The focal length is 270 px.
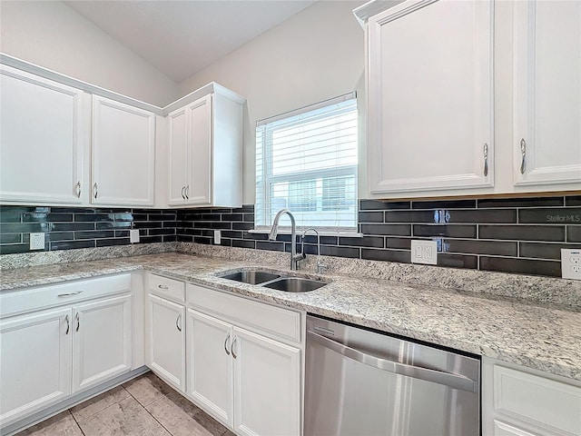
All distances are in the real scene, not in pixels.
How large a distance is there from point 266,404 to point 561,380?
115 cm

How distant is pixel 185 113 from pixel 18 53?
1.19 meters

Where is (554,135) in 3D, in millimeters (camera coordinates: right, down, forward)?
(922, -287, 948)

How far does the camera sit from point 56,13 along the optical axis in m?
2.17

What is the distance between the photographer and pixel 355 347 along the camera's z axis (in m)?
1.04

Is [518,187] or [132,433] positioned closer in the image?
[518,187]

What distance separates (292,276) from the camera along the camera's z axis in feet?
5.86

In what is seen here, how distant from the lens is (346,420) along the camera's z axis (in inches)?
42.2

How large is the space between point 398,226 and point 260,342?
99 centimetres

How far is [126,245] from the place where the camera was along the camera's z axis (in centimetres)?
261

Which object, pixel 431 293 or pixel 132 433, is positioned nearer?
pixel 431 293

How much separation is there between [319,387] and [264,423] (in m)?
0.44

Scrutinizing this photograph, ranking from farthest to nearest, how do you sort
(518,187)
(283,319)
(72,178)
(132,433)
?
(72,178) → (132,433) → (283,319) → (518,187)

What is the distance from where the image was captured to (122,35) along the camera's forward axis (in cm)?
245

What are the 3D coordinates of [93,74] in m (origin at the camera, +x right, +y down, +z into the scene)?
(-1.73, -1.26, 2.38)

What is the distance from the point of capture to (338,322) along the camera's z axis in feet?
3.58

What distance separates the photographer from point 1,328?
150 cm

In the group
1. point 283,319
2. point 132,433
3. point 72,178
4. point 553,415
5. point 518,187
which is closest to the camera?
point 553,415

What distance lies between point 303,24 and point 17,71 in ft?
6.34

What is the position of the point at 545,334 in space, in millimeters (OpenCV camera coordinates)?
(792, 363, 844)

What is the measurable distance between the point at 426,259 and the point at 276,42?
6.39ft

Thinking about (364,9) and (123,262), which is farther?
(123,262)

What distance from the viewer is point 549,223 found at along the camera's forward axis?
1.18 meters
